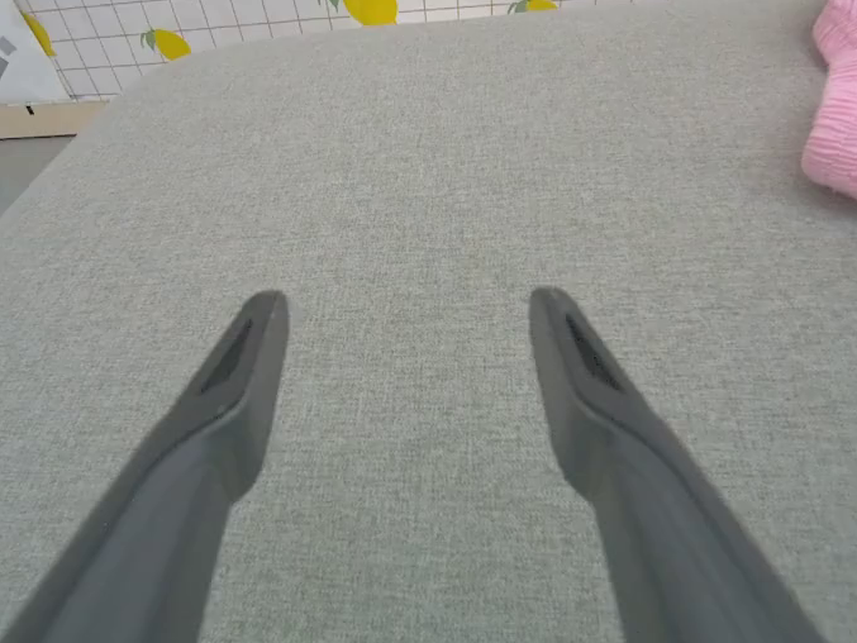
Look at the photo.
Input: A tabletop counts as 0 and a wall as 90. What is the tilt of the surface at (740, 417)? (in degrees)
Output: 0°
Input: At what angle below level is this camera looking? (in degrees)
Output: 53°
